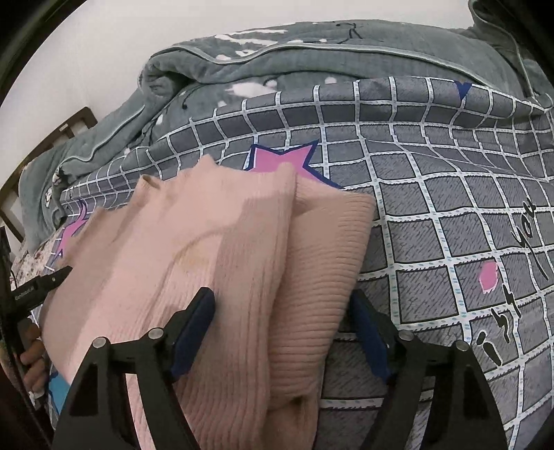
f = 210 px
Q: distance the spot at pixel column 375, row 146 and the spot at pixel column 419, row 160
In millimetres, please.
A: 49 millimetres
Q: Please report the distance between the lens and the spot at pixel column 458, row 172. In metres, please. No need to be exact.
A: 0.14 metres
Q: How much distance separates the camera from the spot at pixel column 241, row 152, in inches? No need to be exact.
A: 10 inches
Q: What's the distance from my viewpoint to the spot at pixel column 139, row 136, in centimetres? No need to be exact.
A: 30 centimetres
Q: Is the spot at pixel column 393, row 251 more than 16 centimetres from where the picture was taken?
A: No
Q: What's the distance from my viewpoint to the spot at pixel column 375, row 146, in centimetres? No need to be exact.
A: 19 centimetres
